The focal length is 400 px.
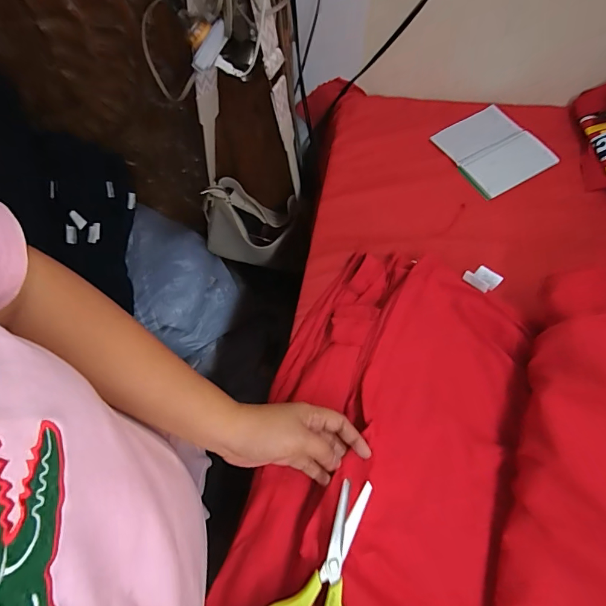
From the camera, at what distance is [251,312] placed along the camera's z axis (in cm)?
108.9

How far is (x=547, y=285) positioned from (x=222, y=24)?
521 mm

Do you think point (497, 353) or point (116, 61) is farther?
point (116, 61)

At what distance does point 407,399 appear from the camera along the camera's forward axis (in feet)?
1.623

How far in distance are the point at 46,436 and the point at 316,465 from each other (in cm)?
31.9

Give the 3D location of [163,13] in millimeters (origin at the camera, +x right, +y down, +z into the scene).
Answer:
(-201, -417, 583)

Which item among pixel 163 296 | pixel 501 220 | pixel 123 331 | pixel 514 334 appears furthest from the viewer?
pixel 163 296

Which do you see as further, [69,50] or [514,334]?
[69,50]

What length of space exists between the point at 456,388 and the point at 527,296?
0.584ft

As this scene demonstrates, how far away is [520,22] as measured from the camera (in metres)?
0.589

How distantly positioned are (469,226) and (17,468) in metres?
0.613

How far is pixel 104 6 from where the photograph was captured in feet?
1.964

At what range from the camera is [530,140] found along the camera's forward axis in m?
0.684

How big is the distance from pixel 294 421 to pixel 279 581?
6.80 inches

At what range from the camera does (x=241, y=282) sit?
1066 millimetres

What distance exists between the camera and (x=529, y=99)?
0.719m

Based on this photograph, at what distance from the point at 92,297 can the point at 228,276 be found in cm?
69.8

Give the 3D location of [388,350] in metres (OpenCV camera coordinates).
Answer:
(0.109, 0.061, 0.517)

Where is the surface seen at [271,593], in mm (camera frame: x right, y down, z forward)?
(-33, 301, 419)

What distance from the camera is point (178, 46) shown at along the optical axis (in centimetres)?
64.4

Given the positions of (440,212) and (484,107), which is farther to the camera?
(484,107)

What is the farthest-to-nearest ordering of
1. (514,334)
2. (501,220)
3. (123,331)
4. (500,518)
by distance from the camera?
1. (501,220)
2. (514,334)
3. (500,518)
4. (123,331)

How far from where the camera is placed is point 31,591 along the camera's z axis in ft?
0.591
